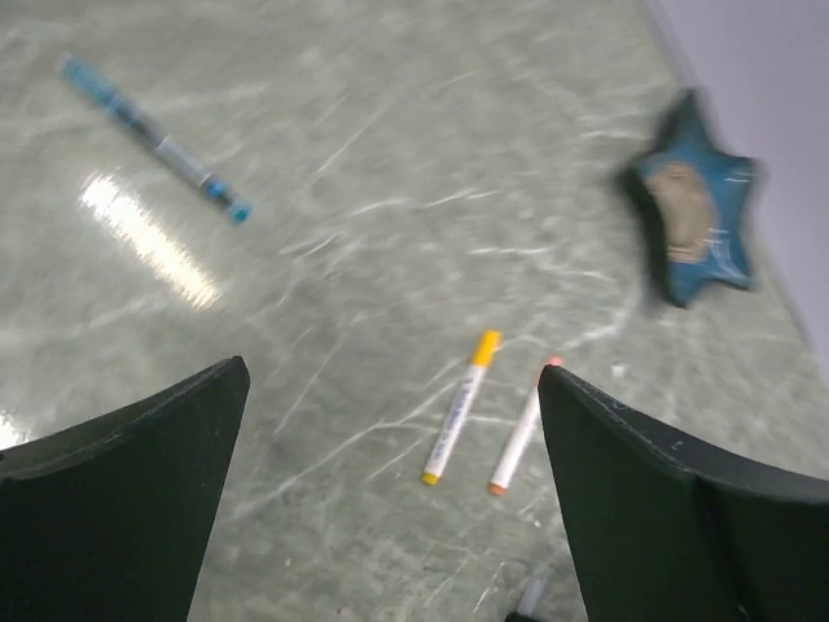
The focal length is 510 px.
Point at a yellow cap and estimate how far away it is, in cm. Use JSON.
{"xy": [487, 344], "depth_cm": 39.2}
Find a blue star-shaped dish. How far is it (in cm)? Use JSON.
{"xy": [689, 188], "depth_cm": 53.0}
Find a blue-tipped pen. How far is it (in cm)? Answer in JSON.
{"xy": [79, 74], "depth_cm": 26.8}
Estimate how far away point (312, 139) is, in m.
0.333
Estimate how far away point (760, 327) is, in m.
0.612
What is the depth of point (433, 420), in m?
0.370
